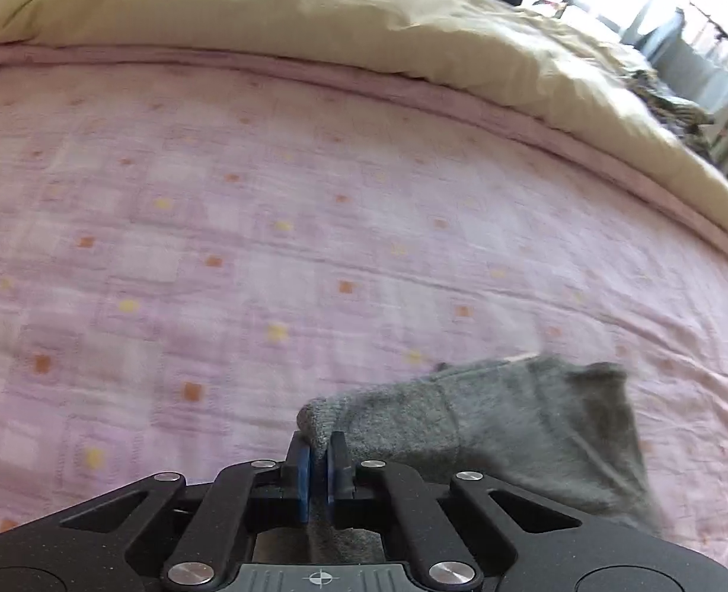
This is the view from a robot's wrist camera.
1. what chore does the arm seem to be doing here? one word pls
folding
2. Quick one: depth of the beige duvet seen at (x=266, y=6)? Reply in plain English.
It's about 38.2 cm away.
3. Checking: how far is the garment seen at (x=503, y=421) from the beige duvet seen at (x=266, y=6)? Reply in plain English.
About 43.8 cm.
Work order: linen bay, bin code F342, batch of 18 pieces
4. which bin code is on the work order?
F342
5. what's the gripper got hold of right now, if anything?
a grey piece of fabric
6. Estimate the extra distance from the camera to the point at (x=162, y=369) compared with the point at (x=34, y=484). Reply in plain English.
5.8 cm more distance.
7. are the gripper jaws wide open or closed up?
The jaws are nearly closed, pinching what's between them.
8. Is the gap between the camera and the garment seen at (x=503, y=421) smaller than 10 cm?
No
